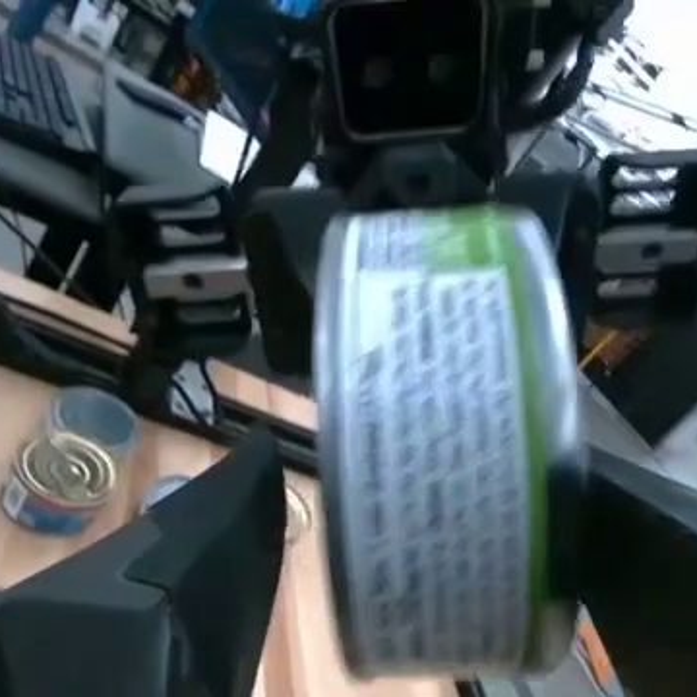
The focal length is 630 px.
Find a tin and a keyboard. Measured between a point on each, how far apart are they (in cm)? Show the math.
Tin: at (444, 351), depth ~ 8.3 cm
Keyboard: at (31, 115), depth ~ 91.6 cm
Offset in the image plane ~ 61.3 cm
Depth offset = 91.6 - 8.3 = 83.3 cm
Straight-line distance = sqrt(offset in the image plane**2 + depth offset**2) = sqrt(61.3**2 + 83.3**2) = 103.4 cm
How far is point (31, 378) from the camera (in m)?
0.63
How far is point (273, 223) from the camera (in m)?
0.17
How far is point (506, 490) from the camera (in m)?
0.08
